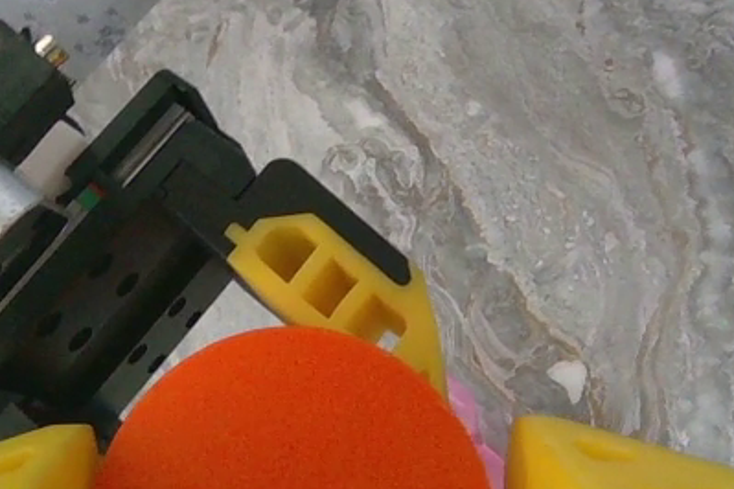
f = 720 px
The orange cap at pixel x=291, y=480 lies at roughly 8.5 cm from the camera.
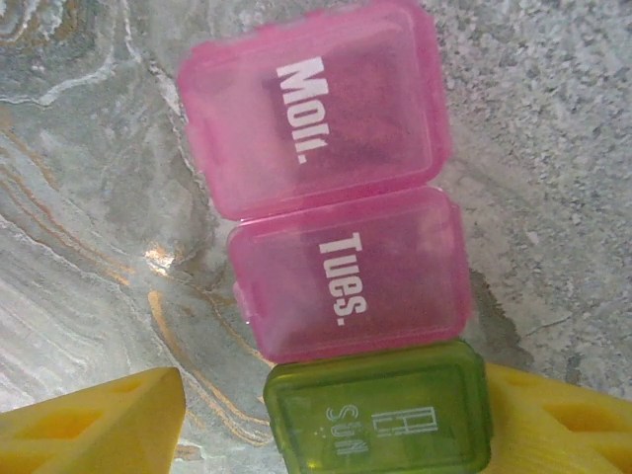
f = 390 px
The pill case at pixel x=405, y=410 lies at roughly 7.0 cm from the camera.
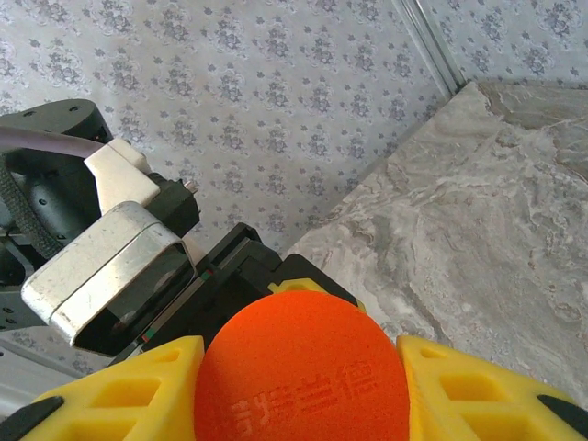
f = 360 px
The orange cap at pixel x=300, y=367 lies at roughly 8.0 cm from the camera.
